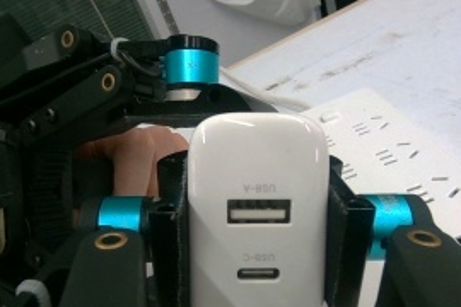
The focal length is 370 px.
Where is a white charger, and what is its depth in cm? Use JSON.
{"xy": [258, 156], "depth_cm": 8.6}
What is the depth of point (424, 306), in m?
0.060
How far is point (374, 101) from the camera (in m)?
0.287
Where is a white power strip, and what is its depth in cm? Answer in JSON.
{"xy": [391, 156], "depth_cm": 23.2}
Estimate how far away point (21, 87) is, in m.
0.126
